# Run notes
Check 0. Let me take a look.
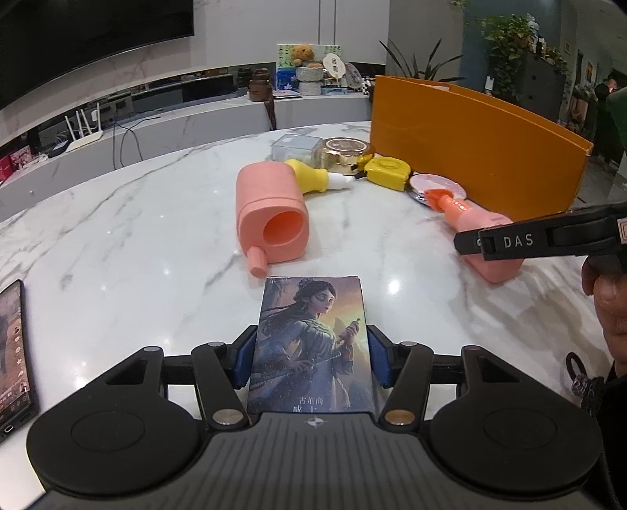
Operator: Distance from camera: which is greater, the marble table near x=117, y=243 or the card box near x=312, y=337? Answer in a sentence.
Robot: The marble table, it's more distant.
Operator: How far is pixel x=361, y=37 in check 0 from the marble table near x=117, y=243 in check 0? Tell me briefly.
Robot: About 1.823 m apart.
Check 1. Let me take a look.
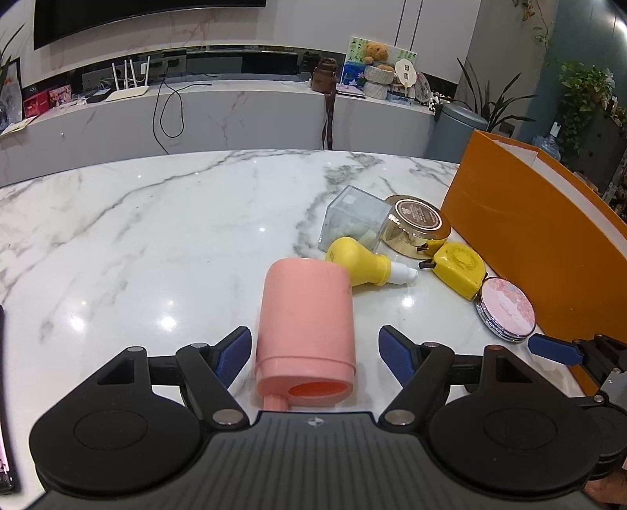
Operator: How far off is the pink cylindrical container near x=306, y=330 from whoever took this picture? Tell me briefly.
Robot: Estimated at 0.137 m.
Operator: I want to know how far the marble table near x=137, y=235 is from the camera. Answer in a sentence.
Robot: It's about 0.236 m away.
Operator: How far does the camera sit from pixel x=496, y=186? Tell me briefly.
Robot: Estimated at 0.253 m.
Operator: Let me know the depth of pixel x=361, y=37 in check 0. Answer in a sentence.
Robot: I'd say 1.379 m.
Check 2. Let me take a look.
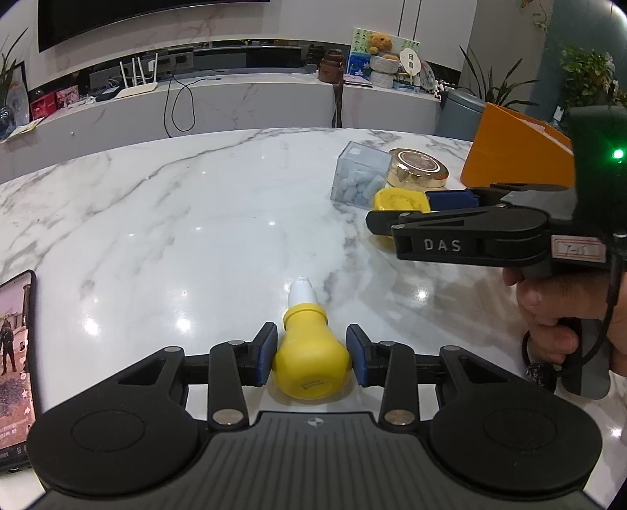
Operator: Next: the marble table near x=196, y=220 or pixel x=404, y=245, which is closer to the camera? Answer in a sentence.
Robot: Pixel x=404, y=245 is the nearer one.
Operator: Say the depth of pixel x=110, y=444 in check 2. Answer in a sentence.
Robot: Its depth is about 0.042 m.
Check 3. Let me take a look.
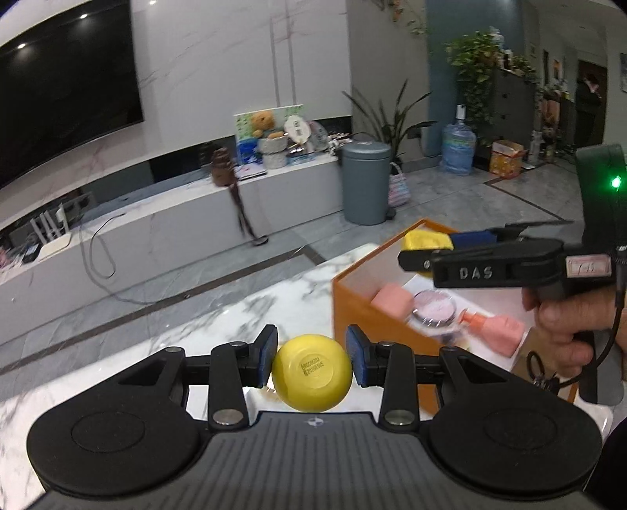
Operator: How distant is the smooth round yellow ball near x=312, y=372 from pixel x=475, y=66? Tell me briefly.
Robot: Roughly 2.642 m.
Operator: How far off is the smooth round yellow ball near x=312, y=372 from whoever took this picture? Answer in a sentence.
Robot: I'd estimate 0.113 m.
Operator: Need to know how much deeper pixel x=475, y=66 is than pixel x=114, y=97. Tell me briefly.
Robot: 0.843 m behind.
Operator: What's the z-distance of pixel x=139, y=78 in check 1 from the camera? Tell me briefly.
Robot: Approximately 0.996 m.
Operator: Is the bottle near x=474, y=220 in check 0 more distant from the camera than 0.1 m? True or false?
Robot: true
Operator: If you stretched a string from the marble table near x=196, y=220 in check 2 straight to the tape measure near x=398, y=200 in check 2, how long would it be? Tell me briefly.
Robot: ~0.170 m
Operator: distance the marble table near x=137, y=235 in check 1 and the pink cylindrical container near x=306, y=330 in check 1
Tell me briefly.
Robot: About 0.197 m.
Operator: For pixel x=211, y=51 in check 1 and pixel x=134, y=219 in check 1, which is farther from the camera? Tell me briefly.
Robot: Probably pixel x=211, y=51 in check 1.
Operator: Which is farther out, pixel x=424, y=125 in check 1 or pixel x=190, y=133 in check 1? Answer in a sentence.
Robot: The more distant is pixel x=424, y=125 in check 1.
